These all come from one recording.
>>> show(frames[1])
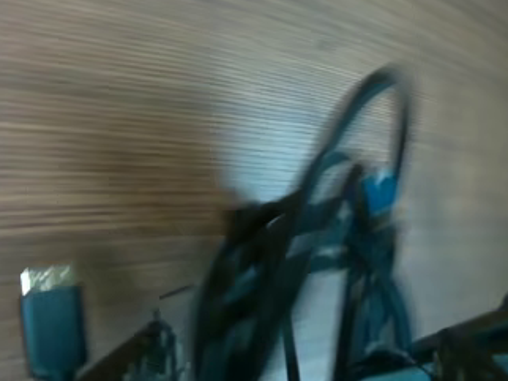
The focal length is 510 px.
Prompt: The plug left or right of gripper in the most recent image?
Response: Left.

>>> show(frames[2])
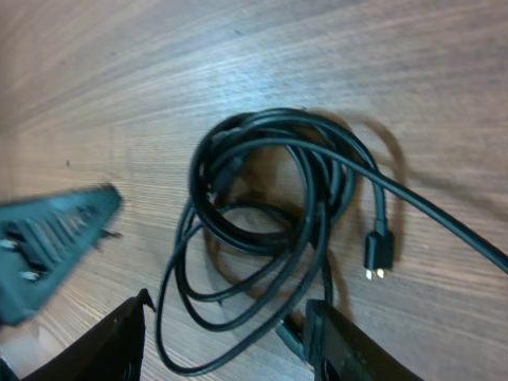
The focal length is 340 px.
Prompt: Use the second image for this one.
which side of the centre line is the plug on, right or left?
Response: Right.

